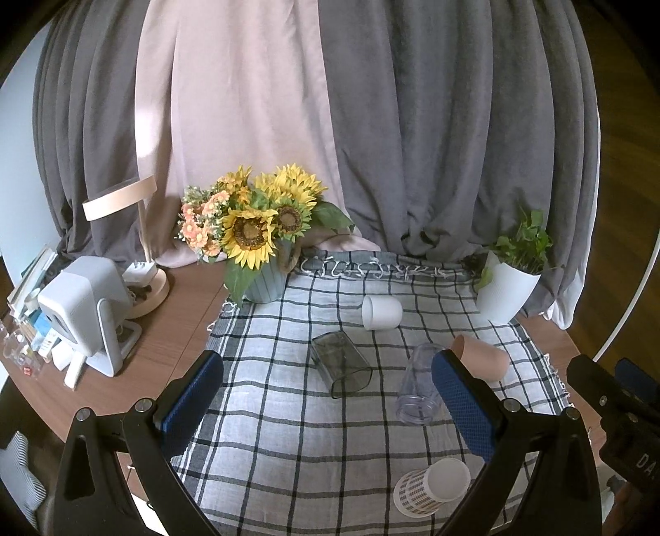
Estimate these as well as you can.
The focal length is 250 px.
- Give me the depth of the surface at (501, 261). Tell me briefly.
- Approximately 42.0 centimetres.
- how far is it the surface at (381, 427) to the surface at (205, 99)
Tell me briefly.
- ~66.9 centimetres
- Check whether the surface at (176, 280) lies at a greater depth than the surface at (279, 80).
- yes
- How far away does the surface at (381, 427) sit from the point where this was shot? Answer in a sentence.
- The depth is 31.1 centimetres.
- How far away does the surface at (149, 275) sit from the point where this was shot? Tell me briefly.
- Estimated at 51.0 centimetres.
- The surface at (205, 99) is how far from the camera? Answer in a sentence.
- The surface at (205, 99) sits about 37.8 centimetres away.
